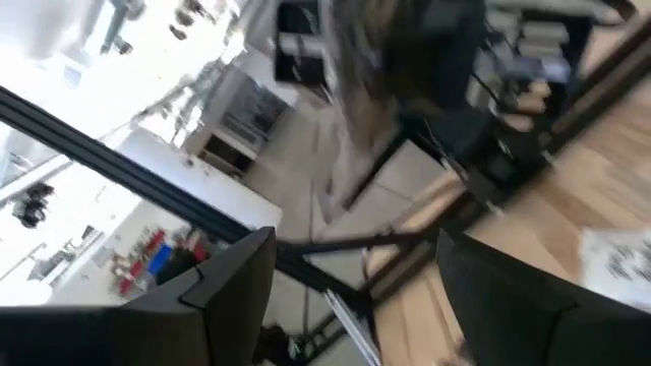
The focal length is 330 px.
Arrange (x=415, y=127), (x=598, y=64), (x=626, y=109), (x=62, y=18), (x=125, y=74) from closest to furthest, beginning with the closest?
(x=626, y=109) < (x=598, y=64) < (x=415, y=127) < (x=62, y=18) < (x=125, y=74)

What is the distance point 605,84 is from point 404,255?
0.416 m

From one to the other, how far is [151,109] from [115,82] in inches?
18.89

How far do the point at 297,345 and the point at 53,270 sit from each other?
4601 mm

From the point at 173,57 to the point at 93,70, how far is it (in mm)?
903

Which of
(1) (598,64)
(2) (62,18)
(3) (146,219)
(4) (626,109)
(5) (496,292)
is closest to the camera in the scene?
(5) (496,292)

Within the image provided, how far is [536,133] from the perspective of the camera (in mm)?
511

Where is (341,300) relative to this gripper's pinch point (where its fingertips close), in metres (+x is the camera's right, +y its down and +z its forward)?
(0.019, 0.199, 0.508)

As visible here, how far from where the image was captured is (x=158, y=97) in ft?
12.793

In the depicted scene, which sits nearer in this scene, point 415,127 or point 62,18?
point 415,127

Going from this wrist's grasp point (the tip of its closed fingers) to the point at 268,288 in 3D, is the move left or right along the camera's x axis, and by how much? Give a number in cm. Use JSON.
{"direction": "left", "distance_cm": 2.7}

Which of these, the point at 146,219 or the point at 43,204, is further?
the point at 146,219

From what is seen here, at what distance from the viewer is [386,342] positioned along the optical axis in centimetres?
58.1

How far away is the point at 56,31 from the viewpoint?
9.220 ft

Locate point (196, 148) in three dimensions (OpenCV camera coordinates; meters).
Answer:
(-1.752, -0.480, 4.492)

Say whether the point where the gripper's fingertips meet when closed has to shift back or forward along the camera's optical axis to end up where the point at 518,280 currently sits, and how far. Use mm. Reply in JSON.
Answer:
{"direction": "back", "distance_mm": 40}

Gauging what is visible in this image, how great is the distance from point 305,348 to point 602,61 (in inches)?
30.26

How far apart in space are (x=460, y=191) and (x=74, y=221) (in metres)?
4.813

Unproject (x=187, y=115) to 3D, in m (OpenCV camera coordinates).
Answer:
(-1.781, -0.890, 4.257)

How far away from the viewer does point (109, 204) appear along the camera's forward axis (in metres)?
4.282

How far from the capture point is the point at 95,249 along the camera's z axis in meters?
4.168

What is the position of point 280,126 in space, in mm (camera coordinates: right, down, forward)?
(-665, -848, 4869)

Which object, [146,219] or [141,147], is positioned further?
[146,219]

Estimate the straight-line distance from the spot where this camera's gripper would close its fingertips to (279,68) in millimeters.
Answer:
169

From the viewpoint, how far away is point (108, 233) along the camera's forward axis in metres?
4.263

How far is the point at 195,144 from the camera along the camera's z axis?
4.477 metres

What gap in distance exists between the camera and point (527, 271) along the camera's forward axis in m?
0.073
